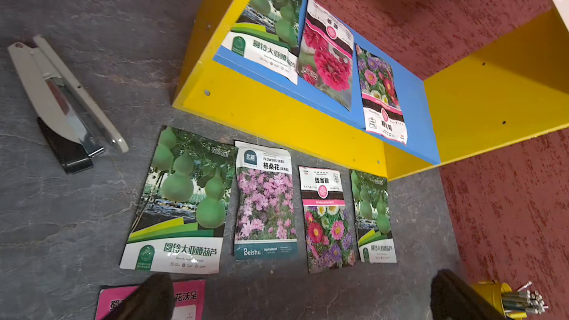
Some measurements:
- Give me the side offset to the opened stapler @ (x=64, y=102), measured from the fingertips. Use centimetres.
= 26.5 to the left
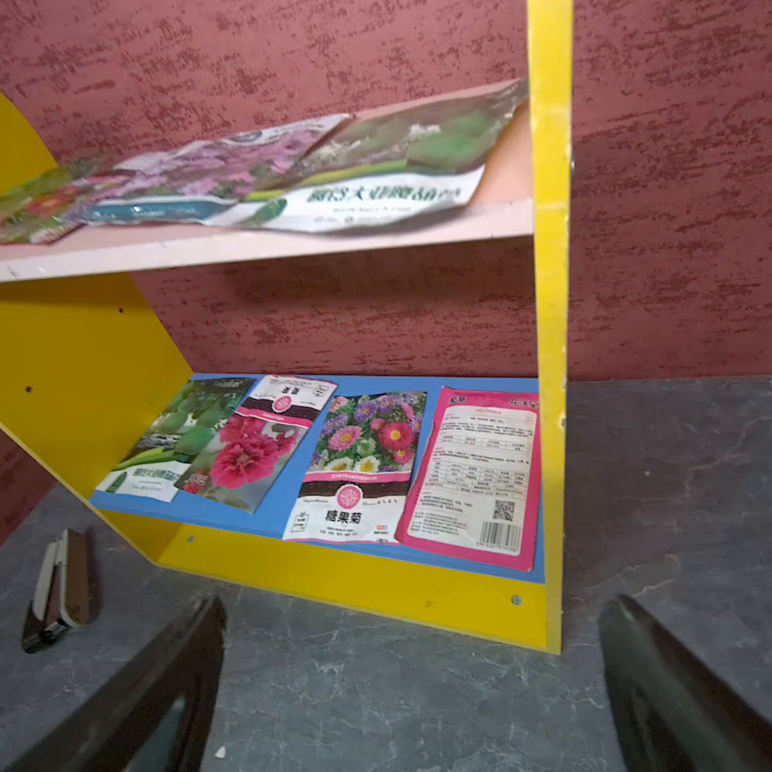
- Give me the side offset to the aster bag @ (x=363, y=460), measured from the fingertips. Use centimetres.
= 4.2 to the left
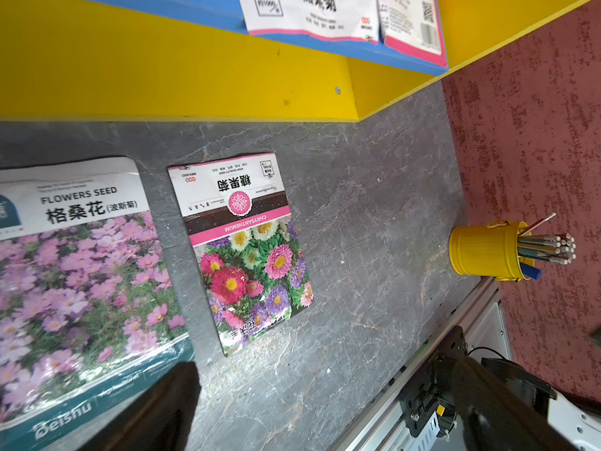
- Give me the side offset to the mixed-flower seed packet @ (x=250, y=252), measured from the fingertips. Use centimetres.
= 7.8 to the left
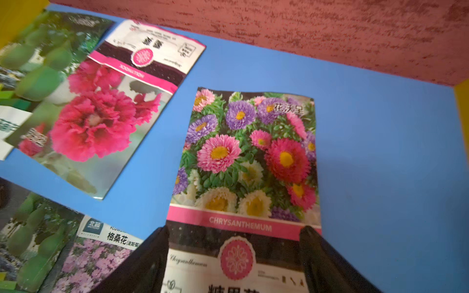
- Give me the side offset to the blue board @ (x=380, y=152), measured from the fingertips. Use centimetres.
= 12.2 to the right
